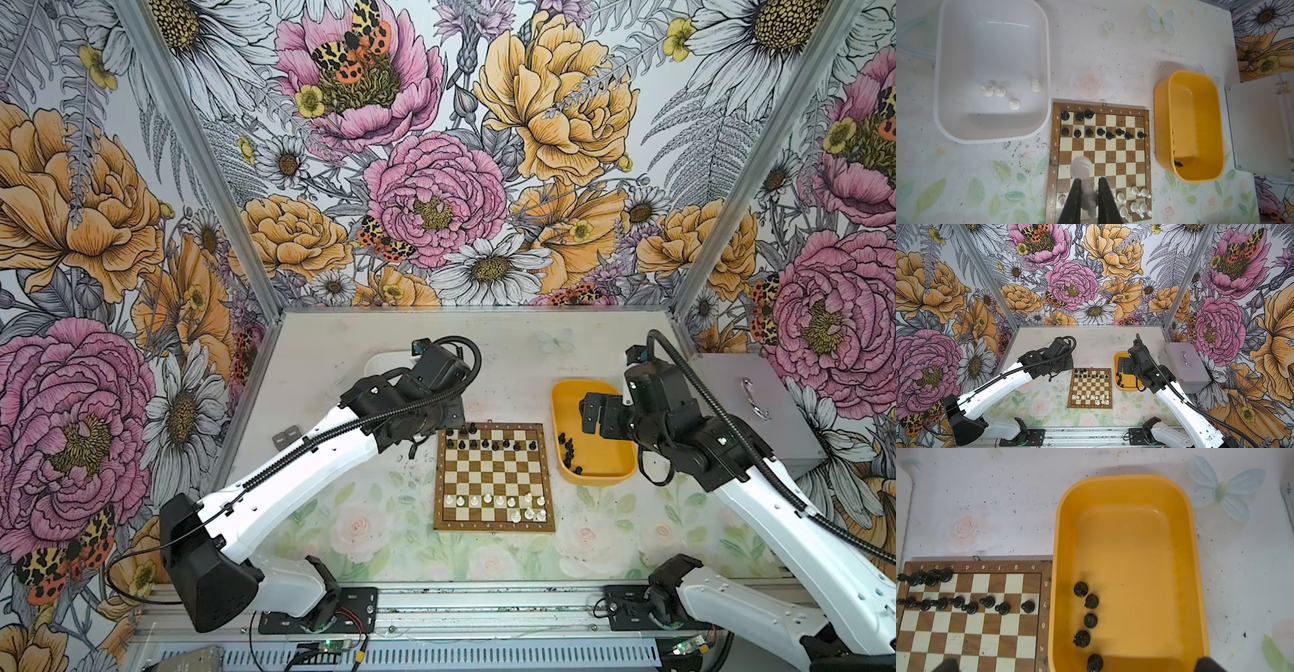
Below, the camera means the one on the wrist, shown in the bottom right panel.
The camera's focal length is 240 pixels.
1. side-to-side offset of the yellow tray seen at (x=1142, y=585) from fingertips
9.0 cm to the right to line up with the yellow tray seen at (x=1142, y=585).
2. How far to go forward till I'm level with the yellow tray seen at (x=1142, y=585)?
19.6 cm along the approach axis.
